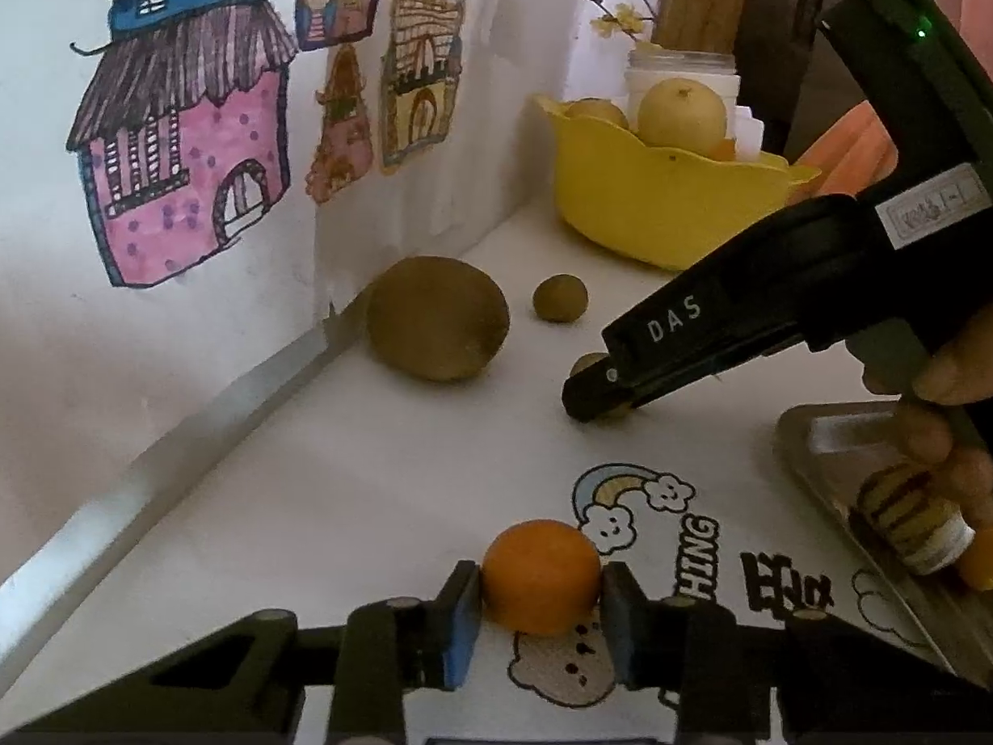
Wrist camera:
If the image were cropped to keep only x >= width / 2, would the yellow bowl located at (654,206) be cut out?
no
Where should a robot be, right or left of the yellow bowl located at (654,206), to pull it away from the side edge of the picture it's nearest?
left
